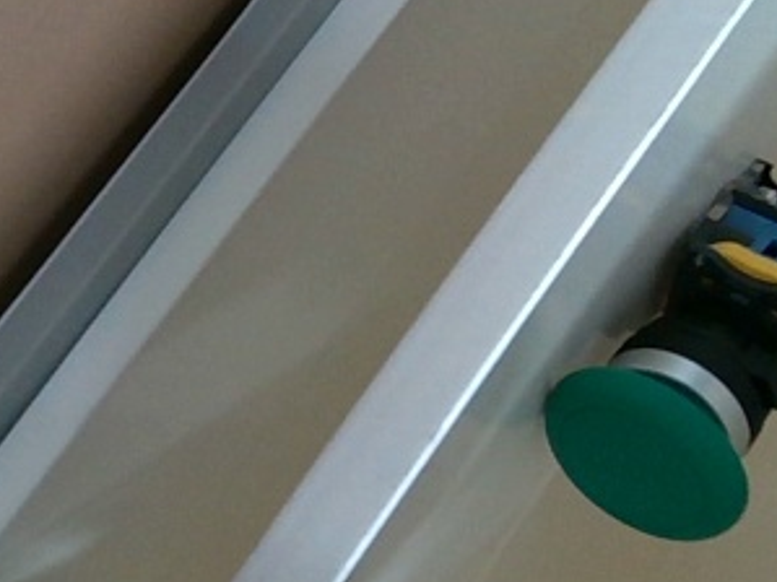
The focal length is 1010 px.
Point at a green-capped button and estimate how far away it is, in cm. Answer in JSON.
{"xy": [645, 453], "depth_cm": 18.3}
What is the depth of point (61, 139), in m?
0.186
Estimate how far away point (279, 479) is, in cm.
23.3
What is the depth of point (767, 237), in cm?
19.5
